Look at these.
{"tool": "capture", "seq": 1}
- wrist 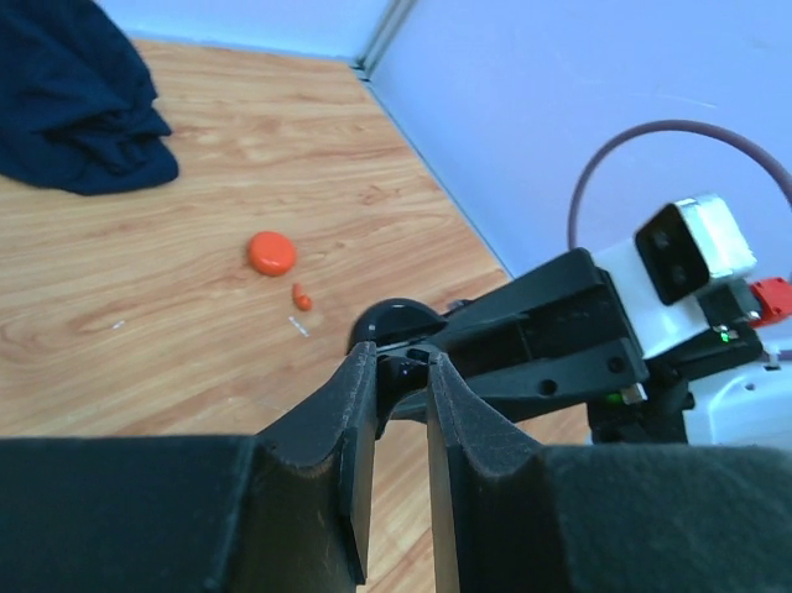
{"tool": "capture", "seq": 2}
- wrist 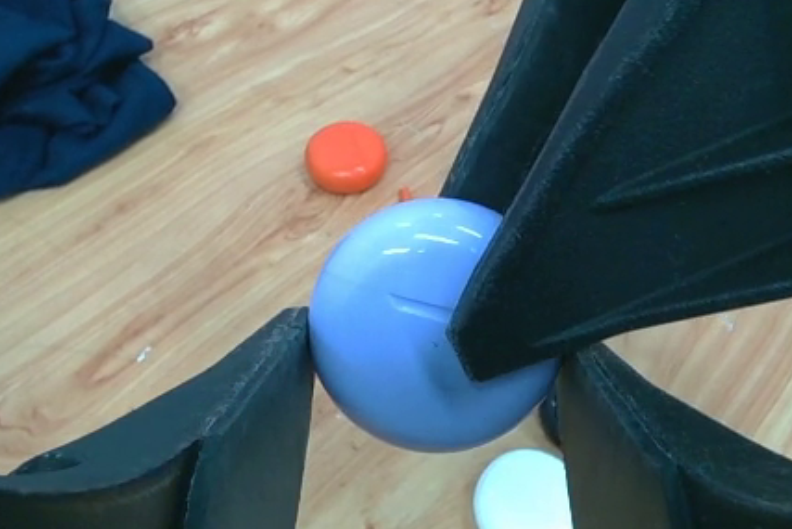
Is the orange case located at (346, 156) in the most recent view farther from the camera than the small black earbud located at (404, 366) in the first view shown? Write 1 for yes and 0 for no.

1

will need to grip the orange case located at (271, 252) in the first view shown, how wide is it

about 0.048 m

